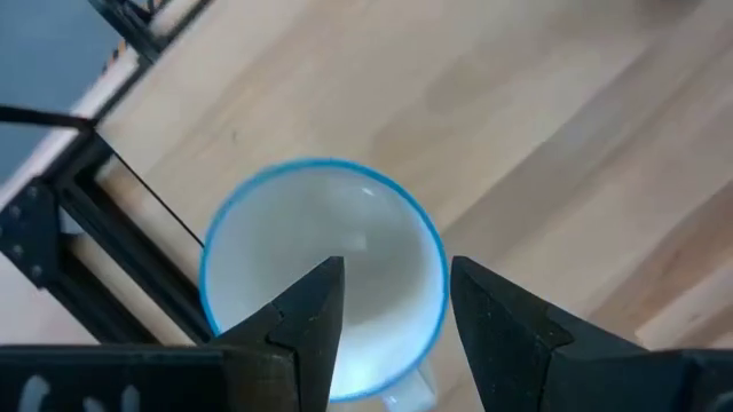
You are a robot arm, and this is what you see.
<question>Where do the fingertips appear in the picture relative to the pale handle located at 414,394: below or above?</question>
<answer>Above.</answer>
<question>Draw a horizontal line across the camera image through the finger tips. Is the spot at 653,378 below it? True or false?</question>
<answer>True.</answer>
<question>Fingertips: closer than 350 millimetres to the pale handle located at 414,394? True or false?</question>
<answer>True.</answer>
